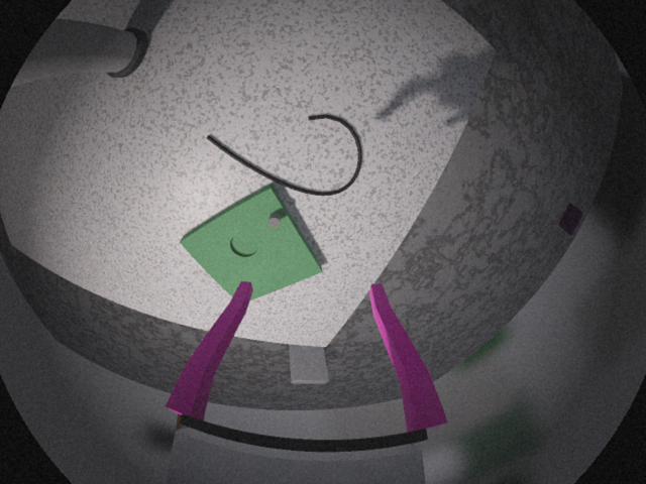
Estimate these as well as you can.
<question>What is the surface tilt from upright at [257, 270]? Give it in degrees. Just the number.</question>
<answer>90</answer>
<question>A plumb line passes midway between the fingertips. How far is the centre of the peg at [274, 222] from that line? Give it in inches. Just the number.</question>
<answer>2.6</answer>
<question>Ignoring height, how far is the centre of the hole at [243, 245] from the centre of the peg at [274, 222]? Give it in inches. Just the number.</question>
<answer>3.2</answer>
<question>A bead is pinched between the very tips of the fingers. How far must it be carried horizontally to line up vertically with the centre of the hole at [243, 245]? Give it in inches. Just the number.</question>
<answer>5.8</answer>
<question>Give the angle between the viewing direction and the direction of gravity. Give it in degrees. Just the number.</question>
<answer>36</answer>
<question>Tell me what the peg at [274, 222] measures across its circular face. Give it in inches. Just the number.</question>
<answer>0.7</answer>
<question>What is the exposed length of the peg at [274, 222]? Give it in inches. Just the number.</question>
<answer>0.8</answer>
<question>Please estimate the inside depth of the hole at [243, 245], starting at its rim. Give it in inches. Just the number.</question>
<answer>0.3</answer>
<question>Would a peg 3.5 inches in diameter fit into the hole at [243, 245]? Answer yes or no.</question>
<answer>No</answer>
